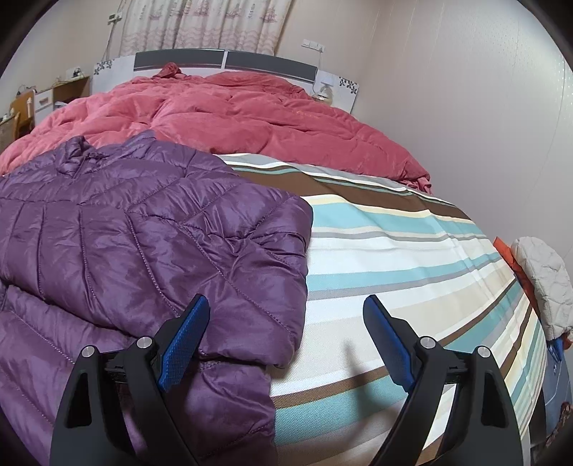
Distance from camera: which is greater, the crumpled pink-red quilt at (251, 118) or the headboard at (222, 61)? The headboard.
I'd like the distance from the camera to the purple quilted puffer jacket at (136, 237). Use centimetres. 11.7 cm.
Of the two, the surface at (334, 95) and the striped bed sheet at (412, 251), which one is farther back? The surface at (334, 95).
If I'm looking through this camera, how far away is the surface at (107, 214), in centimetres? 11.8 cm.
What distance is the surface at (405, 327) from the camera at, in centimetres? 7.9 cm.
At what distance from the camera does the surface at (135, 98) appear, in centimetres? 47.8 cm.
